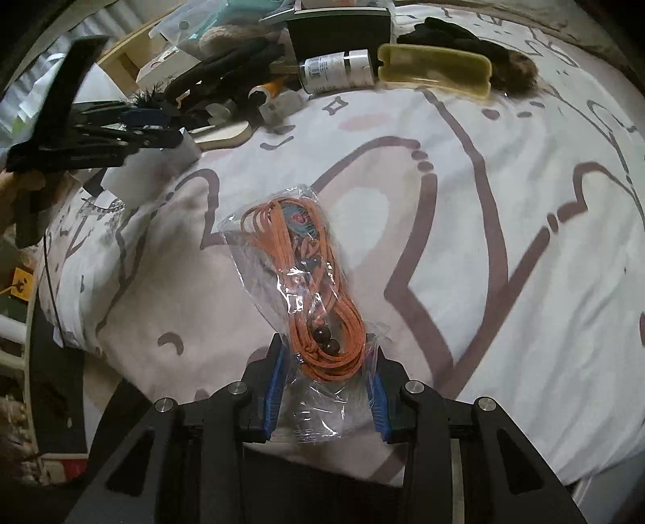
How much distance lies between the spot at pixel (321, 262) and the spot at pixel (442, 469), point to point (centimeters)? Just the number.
10.7

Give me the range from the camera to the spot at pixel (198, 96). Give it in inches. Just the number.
9.3

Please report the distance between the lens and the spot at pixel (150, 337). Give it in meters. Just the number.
0.164

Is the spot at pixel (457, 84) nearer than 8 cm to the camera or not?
nope

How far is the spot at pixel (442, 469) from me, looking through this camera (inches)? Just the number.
1.7

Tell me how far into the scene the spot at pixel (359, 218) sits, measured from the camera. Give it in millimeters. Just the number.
153

